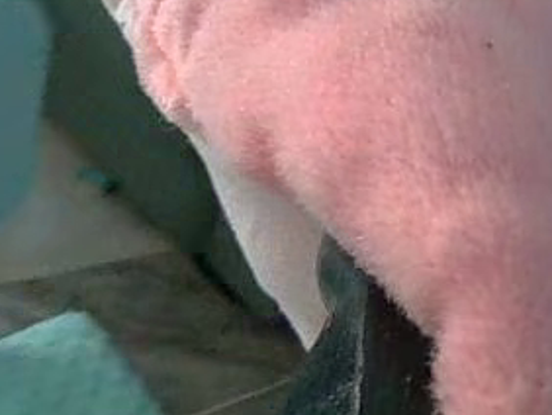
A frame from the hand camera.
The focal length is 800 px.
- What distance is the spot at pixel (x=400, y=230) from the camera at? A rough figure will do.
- 6 centimetres.
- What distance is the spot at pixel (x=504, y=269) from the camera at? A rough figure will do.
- 6 centimetres.
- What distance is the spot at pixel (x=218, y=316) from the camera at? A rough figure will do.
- 104 centimetres.
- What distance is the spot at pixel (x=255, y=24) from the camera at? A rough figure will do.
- 9 centimetres.
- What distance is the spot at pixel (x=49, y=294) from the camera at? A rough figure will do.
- 101 centimetres.
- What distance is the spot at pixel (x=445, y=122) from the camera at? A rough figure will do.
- 6 centimetres.
